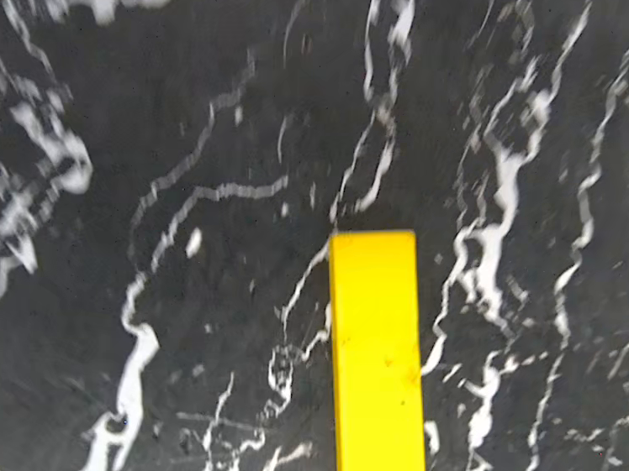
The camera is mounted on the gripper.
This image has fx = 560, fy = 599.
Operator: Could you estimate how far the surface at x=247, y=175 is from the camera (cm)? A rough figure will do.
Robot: 21 centimetres
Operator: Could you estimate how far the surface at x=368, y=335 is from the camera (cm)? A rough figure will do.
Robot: 20 centimetres
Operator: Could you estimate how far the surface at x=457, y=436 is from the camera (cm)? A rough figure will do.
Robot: 21 centimetres
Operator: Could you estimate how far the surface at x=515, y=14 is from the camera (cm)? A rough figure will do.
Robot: 23 centimetres
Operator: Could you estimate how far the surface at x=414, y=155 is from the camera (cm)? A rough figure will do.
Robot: 22 centimetres
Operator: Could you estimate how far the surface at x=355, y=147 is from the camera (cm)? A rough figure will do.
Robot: 21 centimetres
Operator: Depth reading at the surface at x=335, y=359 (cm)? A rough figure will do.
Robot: 20 centimetres
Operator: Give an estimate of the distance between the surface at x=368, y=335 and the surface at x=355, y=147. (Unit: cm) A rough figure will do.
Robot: 7 centimetres
